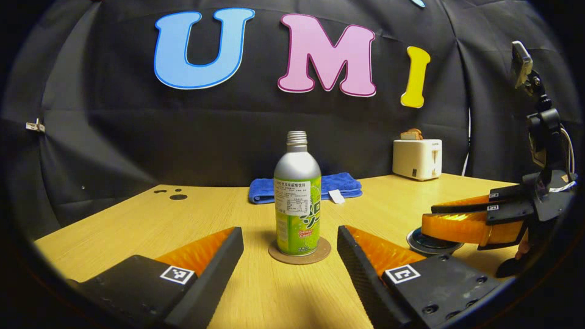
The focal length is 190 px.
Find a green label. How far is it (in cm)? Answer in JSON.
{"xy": [297, 197], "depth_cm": 23.8}
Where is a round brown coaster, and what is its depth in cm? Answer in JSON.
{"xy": [299, 259], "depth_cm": 23.7}
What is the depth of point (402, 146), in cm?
66.6
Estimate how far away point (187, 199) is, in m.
0.483
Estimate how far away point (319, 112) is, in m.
0.623
